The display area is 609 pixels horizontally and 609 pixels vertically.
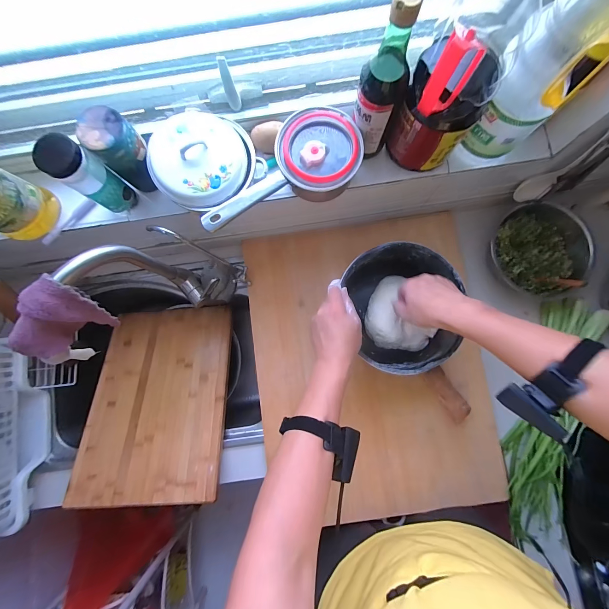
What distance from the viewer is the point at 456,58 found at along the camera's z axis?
1.073ft

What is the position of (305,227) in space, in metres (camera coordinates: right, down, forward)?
(0.002, -0.185, 0.693)

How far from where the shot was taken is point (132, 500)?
0.598 metres

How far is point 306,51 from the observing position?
413 mm

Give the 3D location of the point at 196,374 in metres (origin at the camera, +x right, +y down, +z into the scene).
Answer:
(-0.269, 0.173, 0.719)

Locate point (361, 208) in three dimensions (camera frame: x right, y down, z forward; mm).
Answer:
(138, -232, 701)

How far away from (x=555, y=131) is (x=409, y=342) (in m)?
0.469

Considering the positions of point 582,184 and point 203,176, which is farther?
point 582,184

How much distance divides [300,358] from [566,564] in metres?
0.682

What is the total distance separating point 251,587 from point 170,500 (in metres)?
0.430

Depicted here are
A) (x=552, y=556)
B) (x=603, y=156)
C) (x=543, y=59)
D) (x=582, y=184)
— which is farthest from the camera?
(x=582, y=184)

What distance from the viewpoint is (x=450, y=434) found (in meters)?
0.639

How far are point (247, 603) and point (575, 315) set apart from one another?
2.616 ft

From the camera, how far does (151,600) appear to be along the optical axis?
1021 mm

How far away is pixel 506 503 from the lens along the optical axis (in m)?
0.607

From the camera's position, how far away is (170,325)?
79.6 centimetres

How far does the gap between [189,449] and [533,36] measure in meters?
0.878

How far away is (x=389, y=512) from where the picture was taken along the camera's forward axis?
0.595 metres

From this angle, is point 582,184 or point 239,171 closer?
point 239,171

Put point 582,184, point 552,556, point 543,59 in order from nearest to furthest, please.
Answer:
point 543,59, point 552,556, point 582,184

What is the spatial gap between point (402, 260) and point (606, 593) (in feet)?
3.281

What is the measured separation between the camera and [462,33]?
32.2 centimetres

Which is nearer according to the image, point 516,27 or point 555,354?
point 555,354
